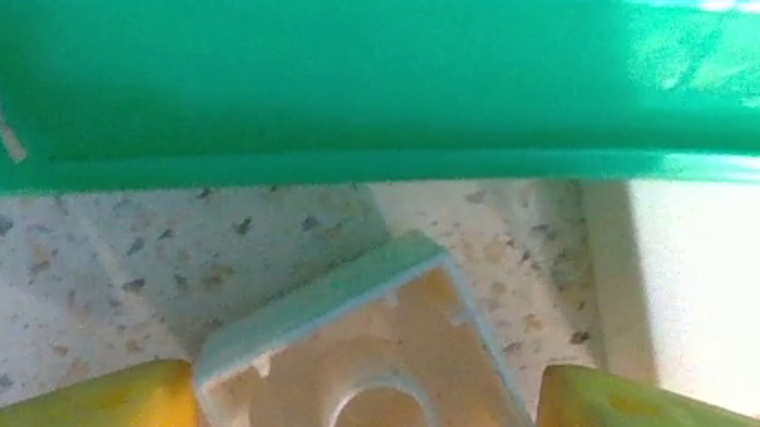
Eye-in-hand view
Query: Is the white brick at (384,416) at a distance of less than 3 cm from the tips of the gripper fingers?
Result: Yes
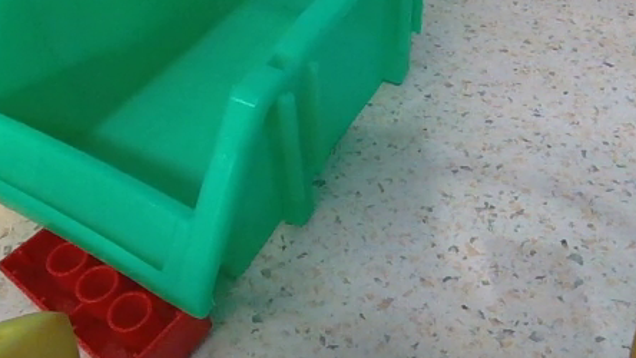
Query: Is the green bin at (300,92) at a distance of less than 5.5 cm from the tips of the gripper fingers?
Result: No
